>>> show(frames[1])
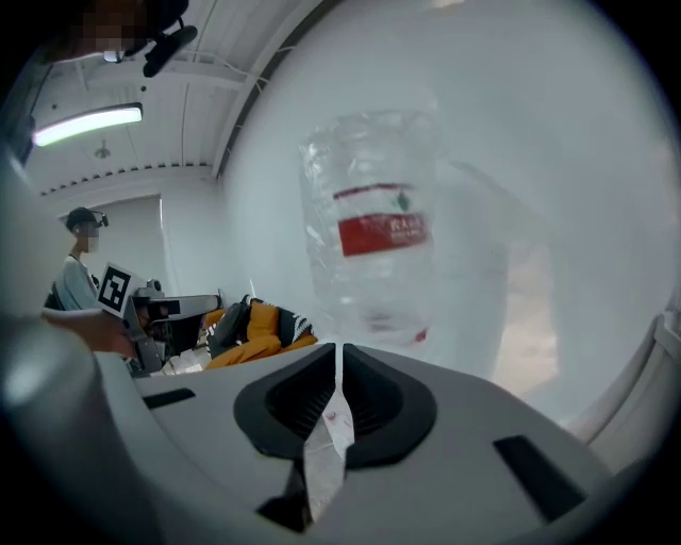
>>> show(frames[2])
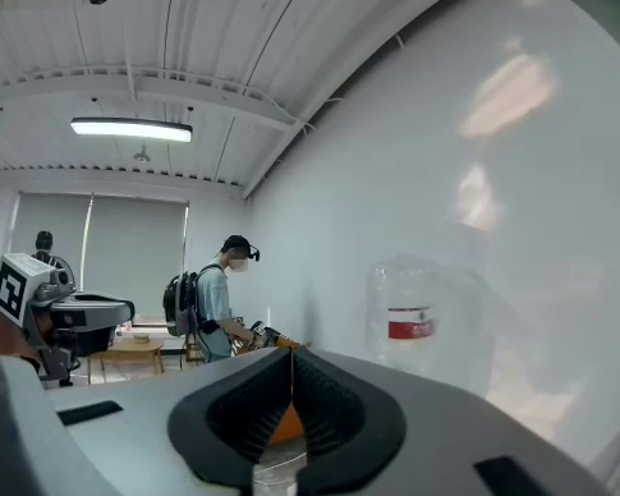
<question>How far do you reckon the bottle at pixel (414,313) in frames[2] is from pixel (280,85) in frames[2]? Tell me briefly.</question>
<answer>About 1.86 meters, straight-line.</answer>
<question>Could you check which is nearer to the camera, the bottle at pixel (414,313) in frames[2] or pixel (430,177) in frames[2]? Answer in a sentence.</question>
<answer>The bottle at pixel (414,313) in frames[2] is the nearer one.</answer>
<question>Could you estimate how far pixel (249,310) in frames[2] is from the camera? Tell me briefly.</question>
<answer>Around 2.97 meters.</answer>
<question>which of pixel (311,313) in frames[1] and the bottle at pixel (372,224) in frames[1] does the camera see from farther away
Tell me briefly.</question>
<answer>Pixel (311,313) in frames[1].</answer>
